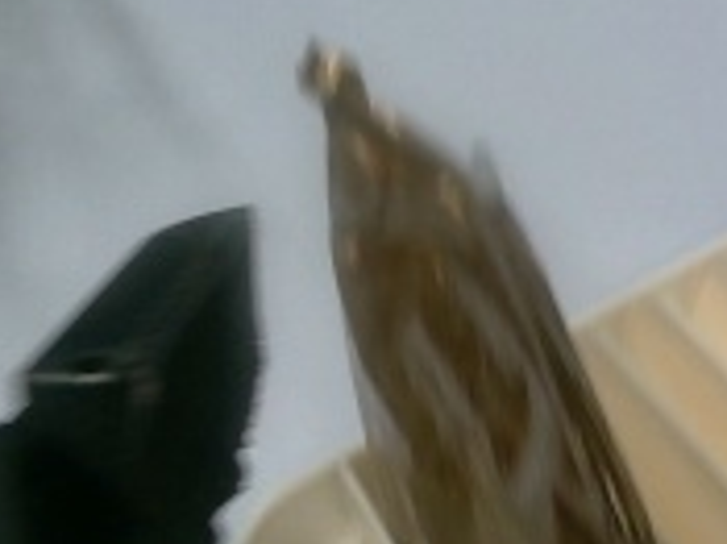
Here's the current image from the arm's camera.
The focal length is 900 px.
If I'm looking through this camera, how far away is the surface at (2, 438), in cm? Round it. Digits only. 7
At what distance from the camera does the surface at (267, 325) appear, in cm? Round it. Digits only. 34
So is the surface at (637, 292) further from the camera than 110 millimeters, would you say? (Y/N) Y
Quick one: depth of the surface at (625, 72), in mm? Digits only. 406
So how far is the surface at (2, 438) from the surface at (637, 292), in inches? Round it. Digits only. 9
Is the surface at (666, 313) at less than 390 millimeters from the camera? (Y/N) Y
